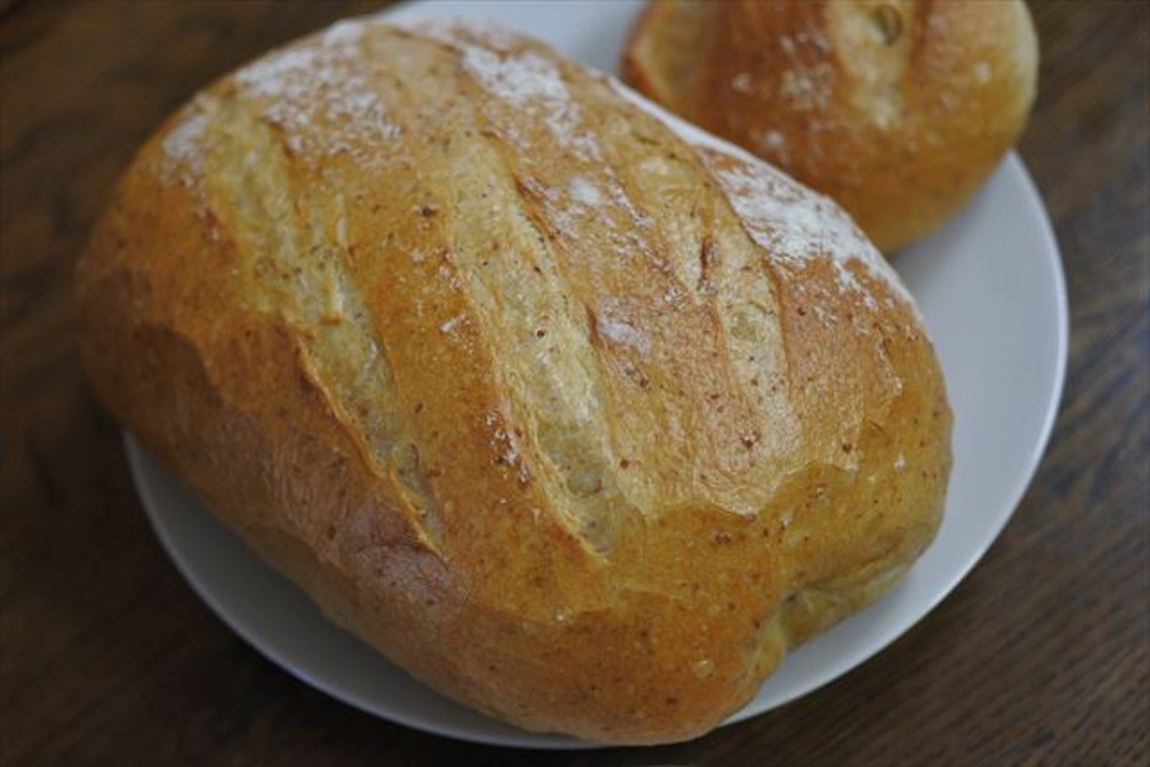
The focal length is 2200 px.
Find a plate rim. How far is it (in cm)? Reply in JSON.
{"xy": [734, 719], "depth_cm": 57.1}
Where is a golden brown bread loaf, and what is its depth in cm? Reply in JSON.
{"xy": [516, 374], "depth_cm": 52.2}
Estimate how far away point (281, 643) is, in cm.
58.6
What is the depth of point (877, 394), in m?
0.537
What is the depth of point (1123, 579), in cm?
60.3
